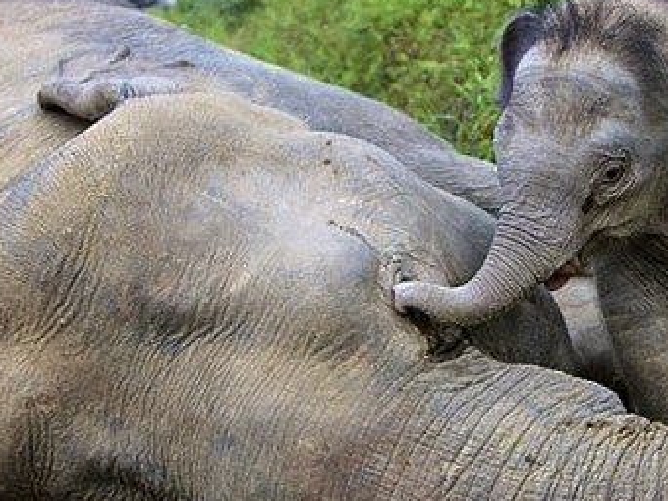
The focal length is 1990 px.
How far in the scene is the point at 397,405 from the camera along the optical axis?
3.59m

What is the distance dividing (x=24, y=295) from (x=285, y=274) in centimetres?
55

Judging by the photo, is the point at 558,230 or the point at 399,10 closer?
the point at 558,230

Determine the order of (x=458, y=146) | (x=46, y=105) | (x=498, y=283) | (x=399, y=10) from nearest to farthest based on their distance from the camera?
(x=498, y=283) < (x=46, y=105) < (x=458, y=146) < (x=399, y=10)

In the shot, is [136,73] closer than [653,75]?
No

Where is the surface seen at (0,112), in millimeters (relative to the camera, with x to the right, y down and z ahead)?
(-782, -324, 4737)

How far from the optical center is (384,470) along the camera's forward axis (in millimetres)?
3552

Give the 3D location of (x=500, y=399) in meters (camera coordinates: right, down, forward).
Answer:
(0.30, 0.27, 3.62)

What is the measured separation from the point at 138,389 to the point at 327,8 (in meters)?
5.84

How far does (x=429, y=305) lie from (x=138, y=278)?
61cm

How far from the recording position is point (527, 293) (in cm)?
371

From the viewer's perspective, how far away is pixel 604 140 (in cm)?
375

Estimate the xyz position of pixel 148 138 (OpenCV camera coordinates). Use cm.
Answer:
(-37, -23, 403)

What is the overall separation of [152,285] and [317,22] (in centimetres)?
565

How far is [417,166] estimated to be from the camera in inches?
202

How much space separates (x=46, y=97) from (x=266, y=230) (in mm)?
953

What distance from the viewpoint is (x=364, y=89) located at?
852 cm

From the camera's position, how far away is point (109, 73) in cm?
479

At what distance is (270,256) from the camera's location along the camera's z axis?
378cm

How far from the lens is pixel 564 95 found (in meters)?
3.75

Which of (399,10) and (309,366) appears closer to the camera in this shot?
(309,366)

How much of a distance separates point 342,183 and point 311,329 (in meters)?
0.40

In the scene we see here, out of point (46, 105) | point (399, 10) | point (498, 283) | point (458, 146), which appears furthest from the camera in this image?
point (399, 10)
